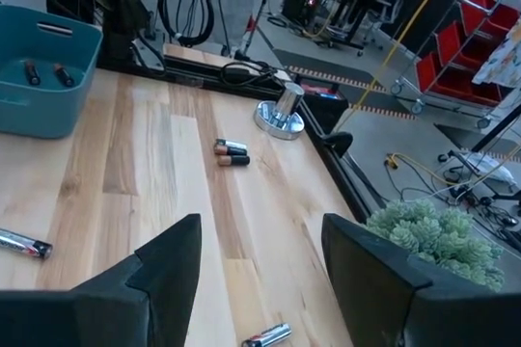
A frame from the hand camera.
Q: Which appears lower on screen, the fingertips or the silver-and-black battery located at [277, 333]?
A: the silver-and-black battery located at [277, 333]
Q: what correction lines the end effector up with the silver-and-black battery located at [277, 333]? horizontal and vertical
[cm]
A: 3.2 centimeters to the right / 18.7 centimeters down
